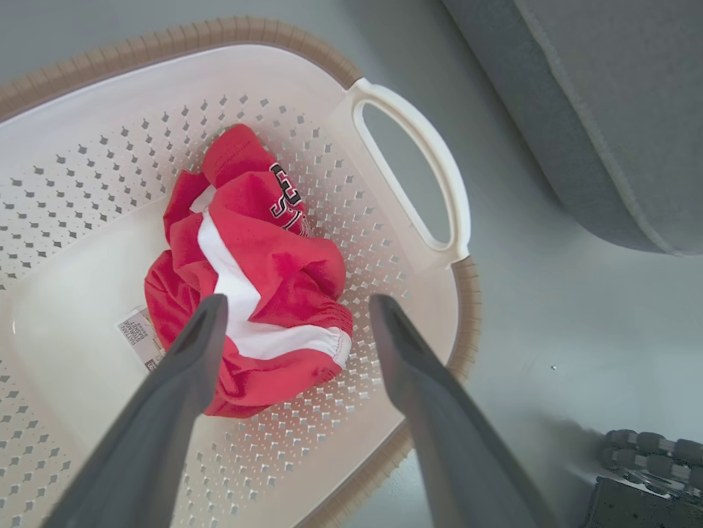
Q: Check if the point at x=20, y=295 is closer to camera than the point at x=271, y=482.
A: No
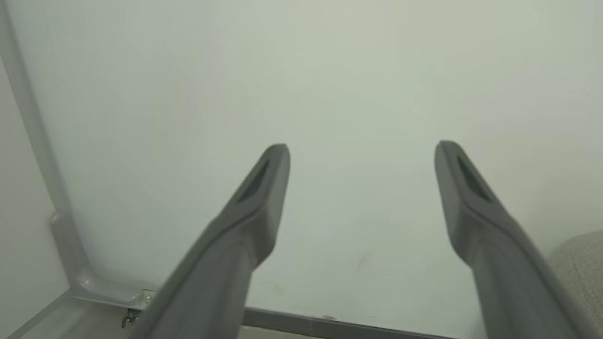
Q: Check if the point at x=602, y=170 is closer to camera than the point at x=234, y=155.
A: Yes
